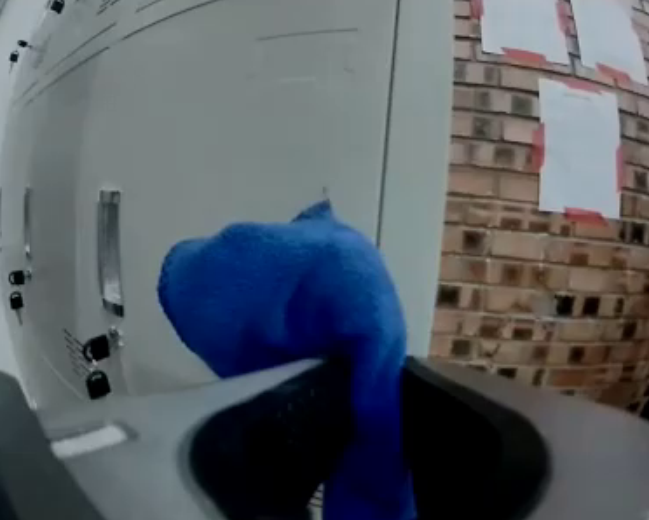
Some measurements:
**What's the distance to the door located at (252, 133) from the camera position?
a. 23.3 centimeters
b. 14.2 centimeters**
b

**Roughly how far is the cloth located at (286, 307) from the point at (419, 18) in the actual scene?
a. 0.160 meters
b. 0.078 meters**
a

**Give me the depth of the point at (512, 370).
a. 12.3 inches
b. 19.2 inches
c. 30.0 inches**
b

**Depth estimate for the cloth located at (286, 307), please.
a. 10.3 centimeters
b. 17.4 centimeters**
a

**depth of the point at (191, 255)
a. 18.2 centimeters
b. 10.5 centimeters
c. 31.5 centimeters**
b

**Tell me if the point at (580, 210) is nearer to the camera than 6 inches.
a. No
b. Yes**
a

